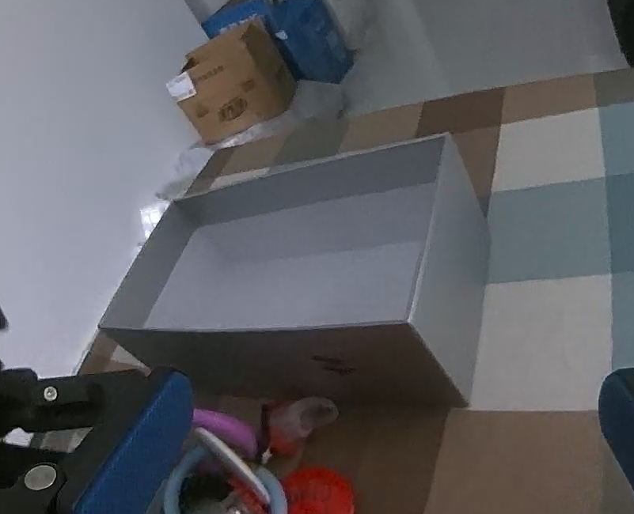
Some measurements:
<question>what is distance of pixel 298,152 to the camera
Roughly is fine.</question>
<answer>0.39 m</answer>
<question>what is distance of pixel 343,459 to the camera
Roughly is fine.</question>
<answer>0.19 m</answer>
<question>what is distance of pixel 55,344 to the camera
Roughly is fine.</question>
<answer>1.01 m</answer>
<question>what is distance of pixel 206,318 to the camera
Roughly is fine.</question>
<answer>0.30 m</answer>
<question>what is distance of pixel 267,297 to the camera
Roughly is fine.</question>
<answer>0.28 m</answer>
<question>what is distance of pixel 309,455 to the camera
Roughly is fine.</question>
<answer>0.20 m</answer>
